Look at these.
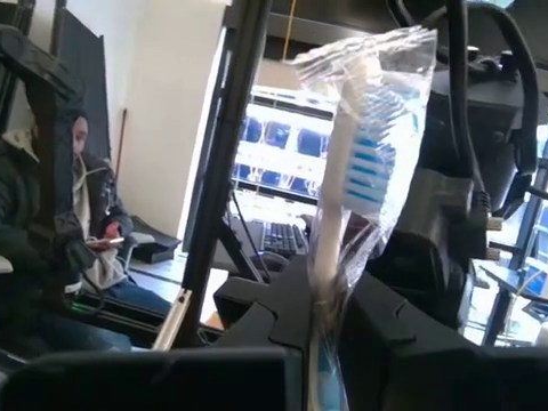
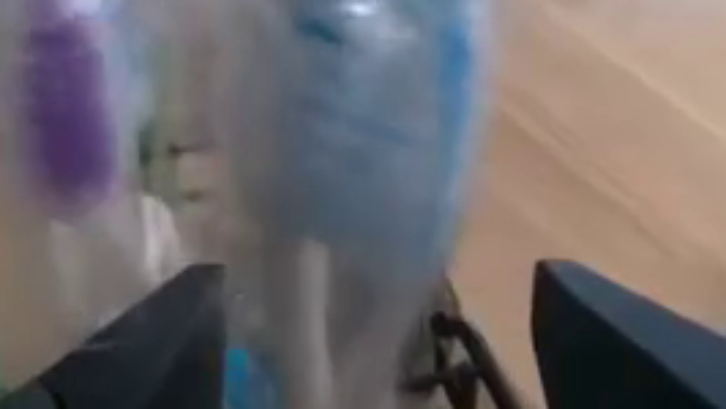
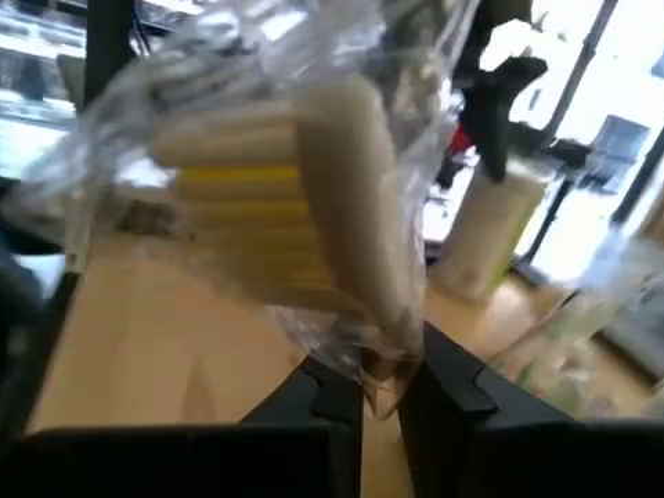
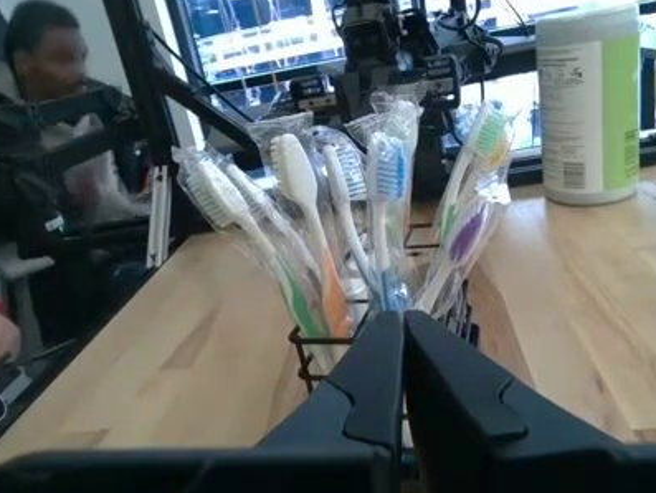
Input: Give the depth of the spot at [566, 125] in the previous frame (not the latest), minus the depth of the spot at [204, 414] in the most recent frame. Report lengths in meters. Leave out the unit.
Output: 3.93
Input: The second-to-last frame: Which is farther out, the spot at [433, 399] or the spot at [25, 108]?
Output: spot at [25, 108]
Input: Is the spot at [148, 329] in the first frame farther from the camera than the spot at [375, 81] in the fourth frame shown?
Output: yes
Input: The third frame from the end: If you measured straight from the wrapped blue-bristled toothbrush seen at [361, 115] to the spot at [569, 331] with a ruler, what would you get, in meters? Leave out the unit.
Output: 0.05
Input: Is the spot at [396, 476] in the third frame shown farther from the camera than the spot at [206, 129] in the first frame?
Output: no
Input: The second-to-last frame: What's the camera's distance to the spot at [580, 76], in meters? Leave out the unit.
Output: 4.09
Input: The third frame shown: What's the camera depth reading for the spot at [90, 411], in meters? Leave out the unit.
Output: 0.35
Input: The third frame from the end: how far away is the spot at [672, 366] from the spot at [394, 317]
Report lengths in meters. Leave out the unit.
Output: 0.07
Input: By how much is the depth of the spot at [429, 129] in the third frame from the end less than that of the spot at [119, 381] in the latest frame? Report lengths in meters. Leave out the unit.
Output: 0.31
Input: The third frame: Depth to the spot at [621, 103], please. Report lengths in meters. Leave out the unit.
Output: 4.29
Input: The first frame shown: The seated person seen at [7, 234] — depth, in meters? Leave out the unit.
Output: 1.09
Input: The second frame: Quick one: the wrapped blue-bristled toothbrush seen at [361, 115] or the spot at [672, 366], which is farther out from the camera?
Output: wrapped blue-bristled toothbrush seen at [361, 115]
